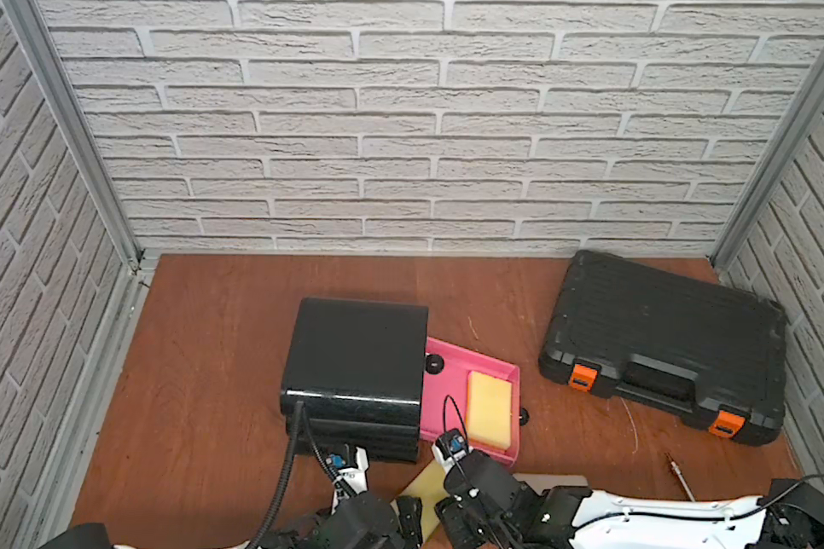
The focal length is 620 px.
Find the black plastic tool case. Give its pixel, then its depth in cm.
(706, 353), 100.0 cm
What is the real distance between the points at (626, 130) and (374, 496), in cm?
77.1
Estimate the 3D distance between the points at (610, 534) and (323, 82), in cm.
77.8
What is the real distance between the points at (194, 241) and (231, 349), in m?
0.288
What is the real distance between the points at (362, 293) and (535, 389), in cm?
37.2
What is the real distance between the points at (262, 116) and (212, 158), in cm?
13.3
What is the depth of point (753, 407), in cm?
93.0
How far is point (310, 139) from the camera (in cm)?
107.9
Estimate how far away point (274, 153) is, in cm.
109.9
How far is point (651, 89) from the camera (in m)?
1.004
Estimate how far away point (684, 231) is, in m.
1.239
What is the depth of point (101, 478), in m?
0.935
